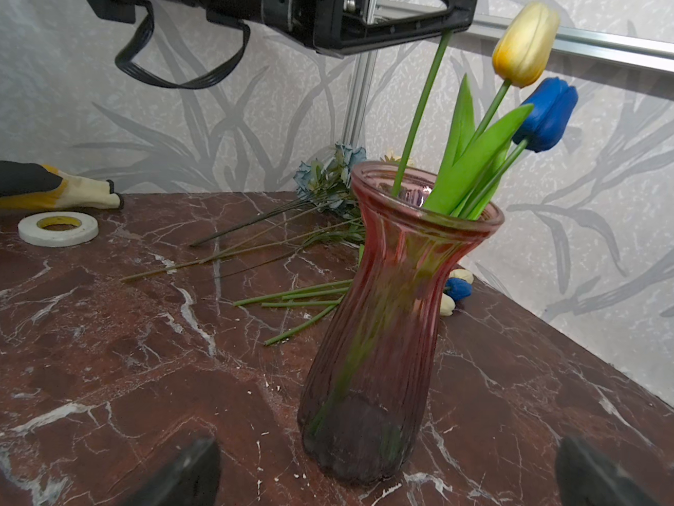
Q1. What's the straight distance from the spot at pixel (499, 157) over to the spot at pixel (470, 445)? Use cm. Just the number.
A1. 25.8

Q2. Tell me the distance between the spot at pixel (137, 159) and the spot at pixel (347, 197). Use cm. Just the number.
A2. 38.2

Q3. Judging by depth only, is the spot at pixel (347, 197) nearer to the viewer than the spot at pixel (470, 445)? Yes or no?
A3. No.

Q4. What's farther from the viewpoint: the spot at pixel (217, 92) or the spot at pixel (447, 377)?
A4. spot at pixel (217, 92)

